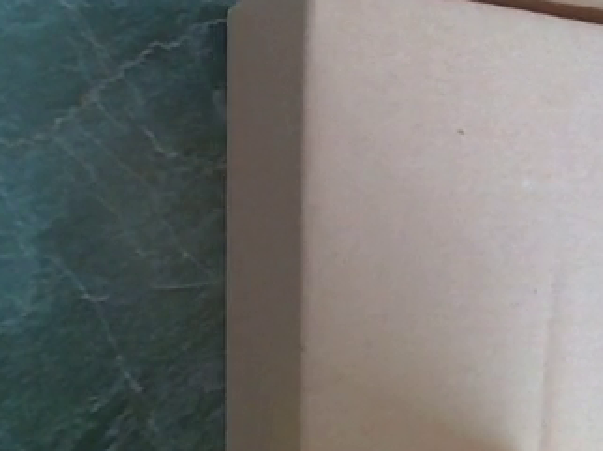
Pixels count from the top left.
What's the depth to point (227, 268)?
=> Seen from the camera, point (227, 268) lies at a depth of 10.8 cm.
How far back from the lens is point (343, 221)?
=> Point (343, 221) lies at roughly 7.8 cm from the camera.
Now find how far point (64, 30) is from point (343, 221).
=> As the crow flies, point (343, 221) to point (64, 30) is 4.6 cm.
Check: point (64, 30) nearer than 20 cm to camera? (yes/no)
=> Yes
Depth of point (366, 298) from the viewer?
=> Point (366, 298) has a depth from the camera of 7.9 cm.
